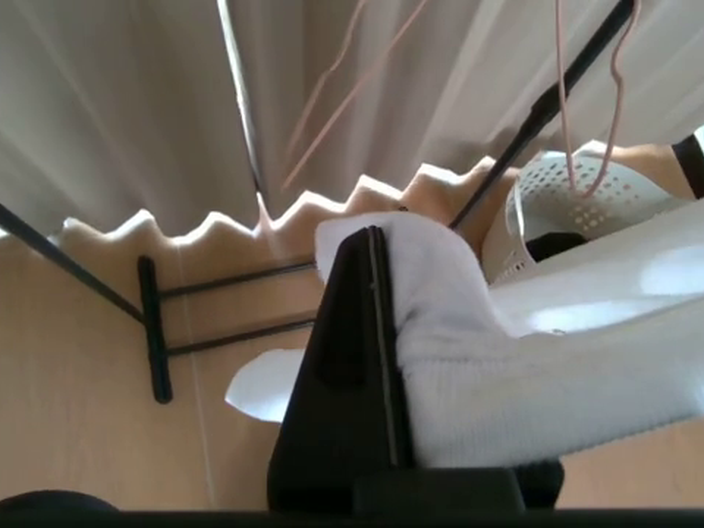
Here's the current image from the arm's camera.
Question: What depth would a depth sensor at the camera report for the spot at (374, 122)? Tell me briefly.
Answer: The spot at (374, 122) has a depth from the camera of 115.6 cm.

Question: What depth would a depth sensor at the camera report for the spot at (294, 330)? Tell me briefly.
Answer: The spot at (294, 330) has a depth from the camera of 131.7 cm.

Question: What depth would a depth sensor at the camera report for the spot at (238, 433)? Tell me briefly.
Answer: The spot at (238, 433) has a depth from the camera of 121.6 cm.

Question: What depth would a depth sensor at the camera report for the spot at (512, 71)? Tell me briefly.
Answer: The spot at (512, 71) has a depth from the camera of 104.1 cm.

